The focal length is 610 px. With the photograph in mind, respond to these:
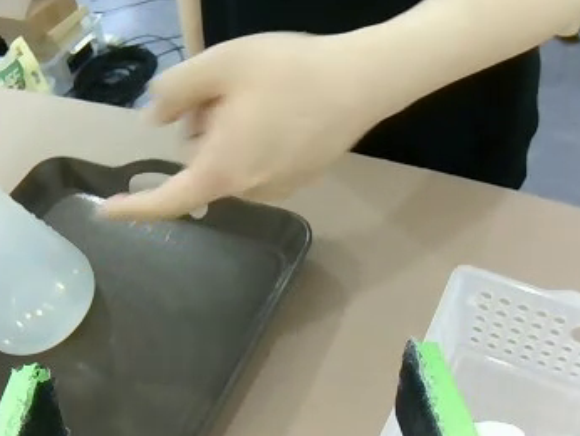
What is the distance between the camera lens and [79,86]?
2200 mm

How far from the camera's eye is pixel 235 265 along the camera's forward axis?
471mm

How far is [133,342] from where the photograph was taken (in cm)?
43.5

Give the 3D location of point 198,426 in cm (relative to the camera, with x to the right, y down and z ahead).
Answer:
(-5.9, 13.9, 38.5)

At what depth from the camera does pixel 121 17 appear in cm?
256.2

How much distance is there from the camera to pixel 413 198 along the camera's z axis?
0.49 meters

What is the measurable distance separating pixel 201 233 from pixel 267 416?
0.559ft

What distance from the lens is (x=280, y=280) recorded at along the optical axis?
0.45 meters

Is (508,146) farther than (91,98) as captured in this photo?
No

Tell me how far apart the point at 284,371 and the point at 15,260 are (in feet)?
0.66

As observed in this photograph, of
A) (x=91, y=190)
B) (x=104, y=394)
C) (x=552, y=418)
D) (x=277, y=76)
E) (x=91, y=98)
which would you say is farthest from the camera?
(x=91, y=98)

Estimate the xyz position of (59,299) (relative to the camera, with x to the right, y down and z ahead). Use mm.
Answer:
(-169, 60, 423)

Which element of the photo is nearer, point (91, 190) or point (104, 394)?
point (104, 394)

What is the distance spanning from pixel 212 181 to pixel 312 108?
6.3 cm

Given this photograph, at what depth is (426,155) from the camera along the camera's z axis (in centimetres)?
57.6

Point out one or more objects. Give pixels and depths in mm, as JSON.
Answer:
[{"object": "basket", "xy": [550, 368], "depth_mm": 370}]

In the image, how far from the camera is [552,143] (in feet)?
5.55

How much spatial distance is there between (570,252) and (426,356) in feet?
1.19
